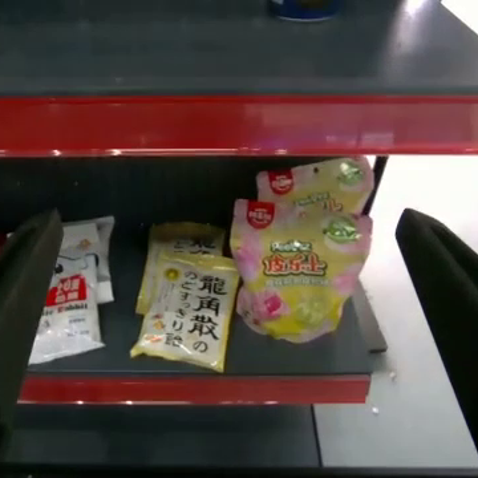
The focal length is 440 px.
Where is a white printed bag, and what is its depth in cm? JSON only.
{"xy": [195, 312], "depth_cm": 64.8}
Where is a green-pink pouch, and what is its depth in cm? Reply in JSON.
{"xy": [303, 266], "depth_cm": 56.7}
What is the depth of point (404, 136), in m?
0.306
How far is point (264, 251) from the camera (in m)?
0.572
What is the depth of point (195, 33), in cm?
37.9
